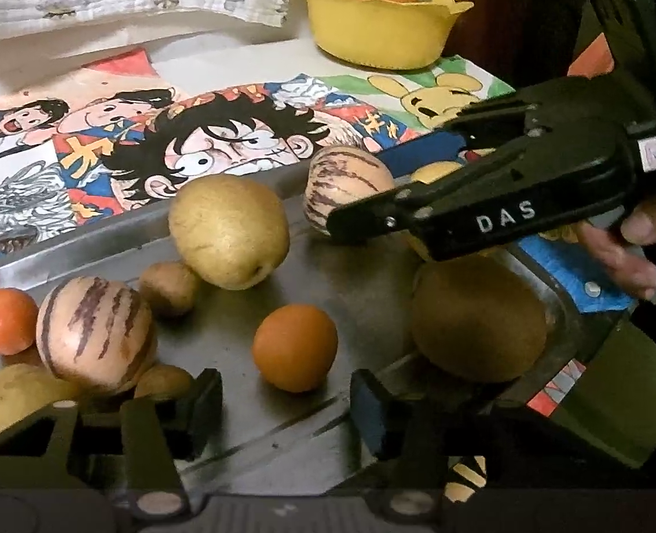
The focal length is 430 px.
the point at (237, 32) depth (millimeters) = 496
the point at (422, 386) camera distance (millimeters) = 188
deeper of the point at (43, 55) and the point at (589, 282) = point at (43, 55)
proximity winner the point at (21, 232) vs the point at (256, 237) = point at (256, 237)
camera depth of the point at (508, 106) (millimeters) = 208
